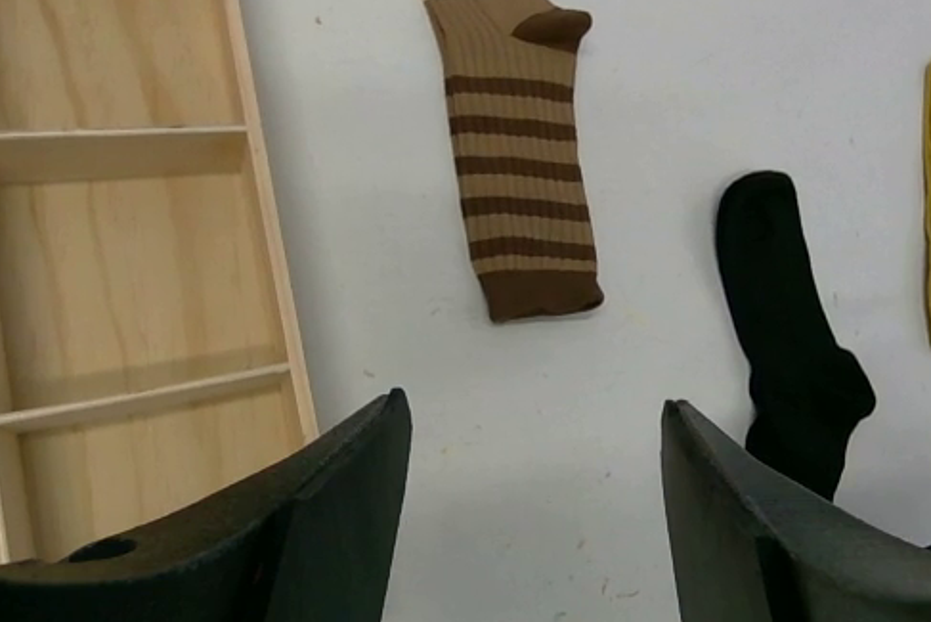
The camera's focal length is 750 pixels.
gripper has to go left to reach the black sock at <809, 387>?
no

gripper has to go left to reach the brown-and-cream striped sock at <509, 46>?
yes

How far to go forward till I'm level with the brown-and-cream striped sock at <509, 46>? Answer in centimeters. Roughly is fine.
Around 33 centimeters to go.

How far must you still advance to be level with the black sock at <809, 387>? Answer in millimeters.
204 millimeters from the fingertips.

